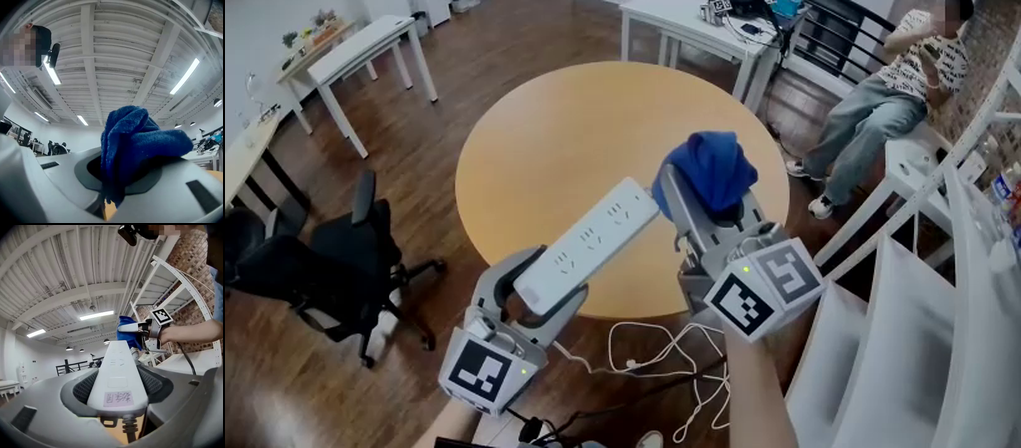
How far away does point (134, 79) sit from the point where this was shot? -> about 177 centimeters
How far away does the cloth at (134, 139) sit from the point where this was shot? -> about 6 centimeters
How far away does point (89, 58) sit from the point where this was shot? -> about 115 centimeters
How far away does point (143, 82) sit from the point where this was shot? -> about 171 centimeters
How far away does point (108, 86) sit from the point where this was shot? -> about 204 centimeters
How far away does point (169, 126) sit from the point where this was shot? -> about 352 centimeters
